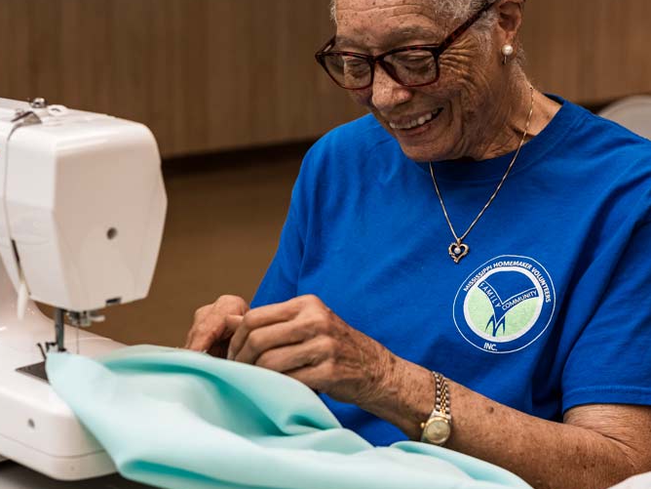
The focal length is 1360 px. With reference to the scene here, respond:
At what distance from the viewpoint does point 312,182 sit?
1658 mm

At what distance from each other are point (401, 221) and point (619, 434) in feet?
1.18

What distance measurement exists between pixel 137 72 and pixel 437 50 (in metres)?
4.91

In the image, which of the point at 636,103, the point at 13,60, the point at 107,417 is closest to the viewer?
the point at 107,417

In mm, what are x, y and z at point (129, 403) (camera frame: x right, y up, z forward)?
(-161, -131, 1115)

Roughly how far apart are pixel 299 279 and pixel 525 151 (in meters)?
0.32

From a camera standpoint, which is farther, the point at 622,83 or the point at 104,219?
the point at 622,83

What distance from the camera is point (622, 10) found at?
8120mm

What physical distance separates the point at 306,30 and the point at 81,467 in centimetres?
583

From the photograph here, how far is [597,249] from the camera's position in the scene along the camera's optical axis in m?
1.43

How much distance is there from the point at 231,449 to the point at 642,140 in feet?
2.23

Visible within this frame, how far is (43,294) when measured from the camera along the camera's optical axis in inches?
46.5

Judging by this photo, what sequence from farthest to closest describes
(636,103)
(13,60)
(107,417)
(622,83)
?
(622,83) > (13,60) > (636,103) > (107,417)

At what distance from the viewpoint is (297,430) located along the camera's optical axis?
115cm

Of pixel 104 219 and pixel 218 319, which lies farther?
pixel 218 319

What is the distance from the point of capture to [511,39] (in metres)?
1.52

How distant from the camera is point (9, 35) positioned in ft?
18.8

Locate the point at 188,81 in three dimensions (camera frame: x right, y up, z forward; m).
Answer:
(-0.65, 0.77, 6.40)

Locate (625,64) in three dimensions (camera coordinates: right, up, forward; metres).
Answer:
(1.80, 1.08, 8.27)

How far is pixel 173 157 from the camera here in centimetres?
644

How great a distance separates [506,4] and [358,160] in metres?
0.27

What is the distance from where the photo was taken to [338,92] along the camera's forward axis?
7.01 meters

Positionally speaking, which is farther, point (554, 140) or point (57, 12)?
point (57, 12)
